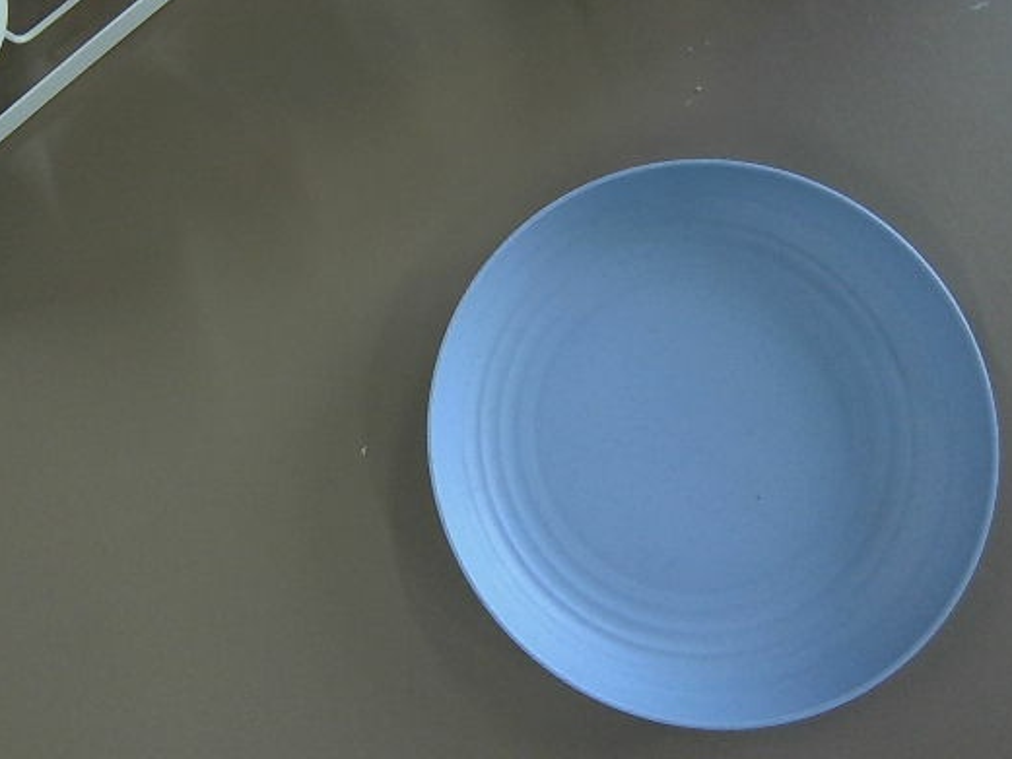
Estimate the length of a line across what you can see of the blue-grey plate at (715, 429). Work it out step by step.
Real size ~ 22.6 cm
Edges: (430, 444), (997, 444)
Size in pixels = 997 - 430 = 567 px
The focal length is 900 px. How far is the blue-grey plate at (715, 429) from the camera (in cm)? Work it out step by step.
Depth = focal length * real size / size in pixels = 900 * 22.6 / 567 = 35.9 cm
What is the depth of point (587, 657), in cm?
36.4
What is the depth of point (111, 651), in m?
0.393
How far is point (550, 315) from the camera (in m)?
0.393
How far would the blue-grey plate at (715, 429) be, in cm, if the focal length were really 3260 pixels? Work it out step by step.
Depth = focal length * real size / size in pixels = 3260 * 22.6 / 567 = 129.9 cm
